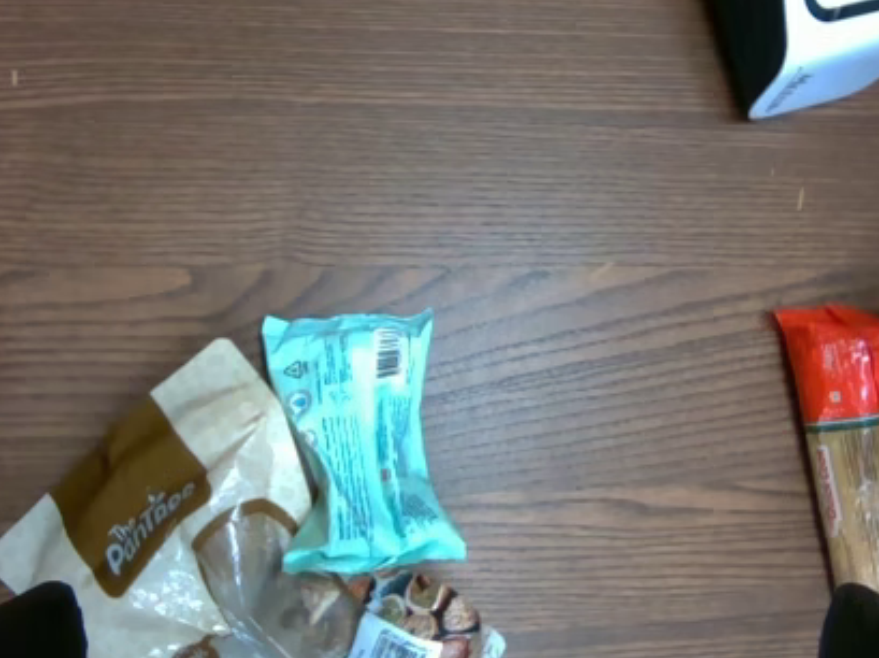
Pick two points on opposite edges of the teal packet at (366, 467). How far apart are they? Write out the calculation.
Real size ≈ 12.3 cm
Endpoints: (352, 317), (376, 568)
Apparent size = √((376 - 352)² + (568 - 317)²) = 252 px
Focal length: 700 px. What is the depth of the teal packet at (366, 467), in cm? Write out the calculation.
Distance from the camera = focal length × real size / apparent size = 700 × 12.3 / 252 = 34.2 cm
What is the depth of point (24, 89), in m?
0.346
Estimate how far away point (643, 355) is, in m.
0.385
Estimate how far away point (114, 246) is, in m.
0.347
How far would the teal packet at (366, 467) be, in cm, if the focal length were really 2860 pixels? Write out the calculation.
Distance from the camera = focal length × real size / apparent size = 2860 × 12.3 / 252 = 139.6 cm
